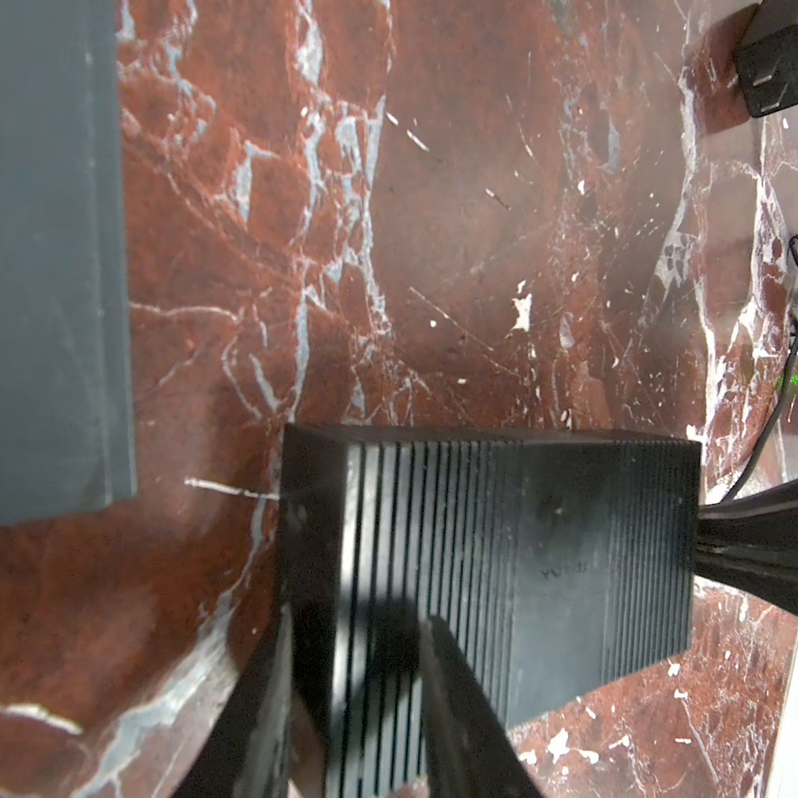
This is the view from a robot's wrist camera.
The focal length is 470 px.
Does the black power adapter at (782, 57) appear on the left or right relative to the tool tip? Reply in plain English.

To line up with the black power adapter at (782, 57), the gripper must shift right.

Vertically, in the gripper's view, how far is the black power adapter at (782, 57) from the jaws' center line? Reply in plain English.

To bring the jaws onto the black power adapter at (782, 57) vertically in the wrist view, the gripper should travel 11.3 cm up.

